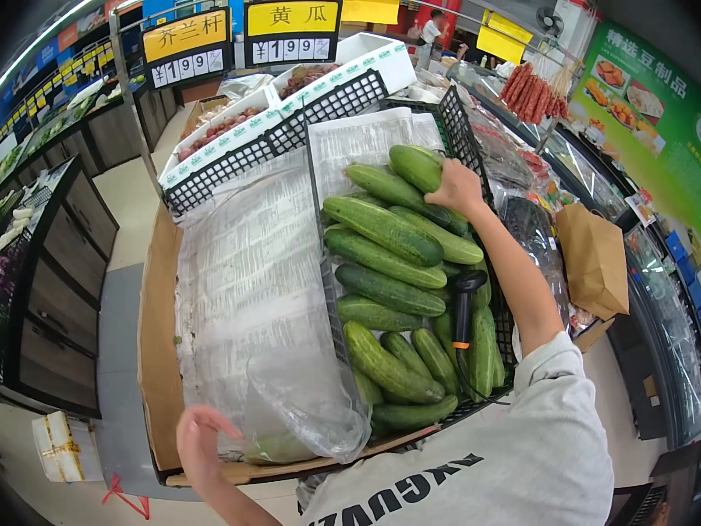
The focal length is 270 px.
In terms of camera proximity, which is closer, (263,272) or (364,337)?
(364,337)

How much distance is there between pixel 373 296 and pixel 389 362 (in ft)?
0.39

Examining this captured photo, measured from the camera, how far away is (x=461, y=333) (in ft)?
1.58

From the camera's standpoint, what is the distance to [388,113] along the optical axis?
588 mm

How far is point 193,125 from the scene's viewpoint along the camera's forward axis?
0.97m

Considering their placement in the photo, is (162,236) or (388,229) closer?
(388,229)

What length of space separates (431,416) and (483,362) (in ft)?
0.49

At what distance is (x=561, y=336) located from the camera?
0.23 m

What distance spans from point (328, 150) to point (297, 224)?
19.1 centimetres

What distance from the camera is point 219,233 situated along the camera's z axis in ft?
2.30

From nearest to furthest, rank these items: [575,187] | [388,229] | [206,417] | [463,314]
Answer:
1. [206,417]
2. [388,229]
3. [463,314]
4. [575,187]

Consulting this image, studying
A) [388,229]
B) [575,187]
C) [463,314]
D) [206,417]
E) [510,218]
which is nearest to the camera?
[206,417]

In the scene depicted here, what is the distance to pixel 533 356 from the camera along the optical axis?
239mm

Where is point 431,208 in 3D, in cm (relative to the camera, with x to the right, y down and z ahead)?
(15.7, -10.6, 50.0)

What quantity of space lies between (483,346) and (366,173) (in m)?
0.41

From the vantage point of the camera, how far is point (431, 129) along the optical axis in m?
0.63

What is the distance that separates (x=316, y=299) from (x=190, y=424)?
14.00 inches

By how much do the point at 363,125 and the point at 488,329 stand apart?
0.55 metres

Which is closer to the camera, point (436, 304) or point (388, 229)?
point (388, 229)

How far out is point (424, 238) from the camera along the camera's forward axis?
421mm

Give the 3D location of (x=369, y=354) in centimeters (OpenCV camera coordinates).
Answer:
(3.1, 15.1, 43.0)

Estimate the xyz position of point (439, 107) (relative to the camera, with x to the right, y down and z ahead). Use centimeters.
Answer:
(26.0, -46.5, 67.8)

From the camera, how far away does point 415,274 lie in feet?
1.52
